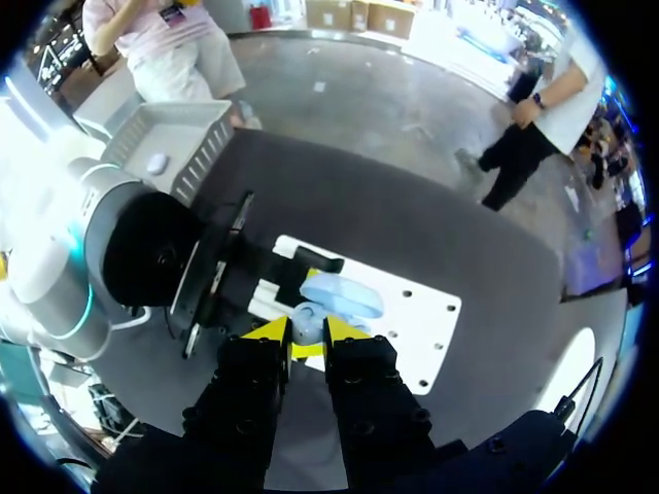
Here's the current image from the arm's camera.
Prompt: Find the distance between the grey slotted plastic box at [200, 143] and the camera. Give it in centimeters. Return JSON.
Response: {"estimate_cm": 27.7}

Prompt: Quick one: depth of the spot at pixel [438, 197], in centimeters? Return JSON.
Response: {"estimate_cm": 32.2}

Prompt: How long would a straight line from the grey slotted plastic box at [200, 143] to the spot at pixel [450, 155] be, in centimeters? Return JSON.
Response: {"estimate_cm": 138.8}

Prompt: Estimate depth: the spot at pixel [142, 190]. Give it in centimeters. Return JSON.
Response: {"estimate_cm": 8.0}

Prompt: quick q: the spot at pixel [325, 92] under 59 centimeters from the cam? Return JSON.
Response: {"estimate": false}

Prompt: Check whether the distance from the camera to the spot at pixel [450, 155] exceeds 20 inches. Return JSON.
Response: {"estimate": true}

